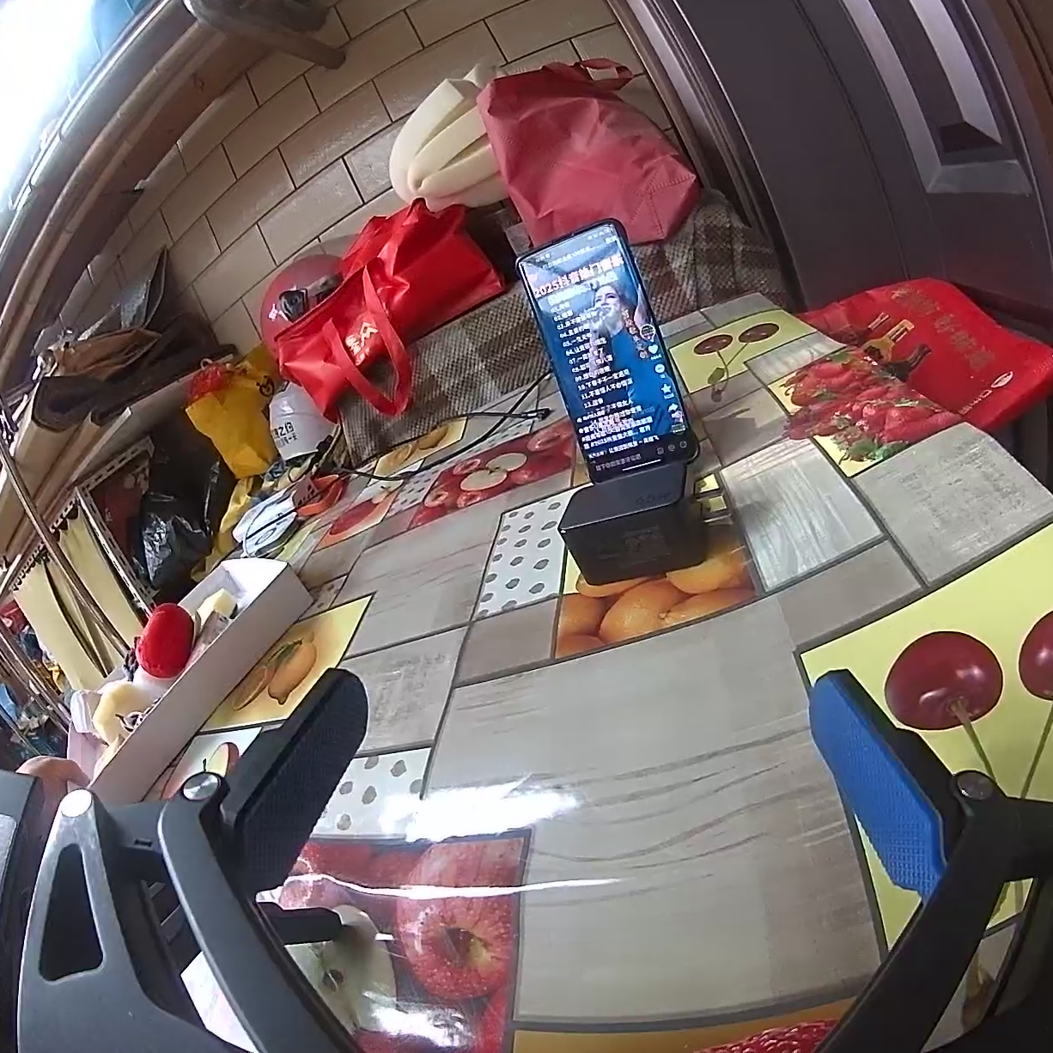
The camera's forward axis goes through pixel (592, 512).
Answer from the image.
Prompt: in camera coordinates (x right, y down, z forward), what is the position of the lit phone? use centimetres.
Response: (1.5, -10.4, 31.6)

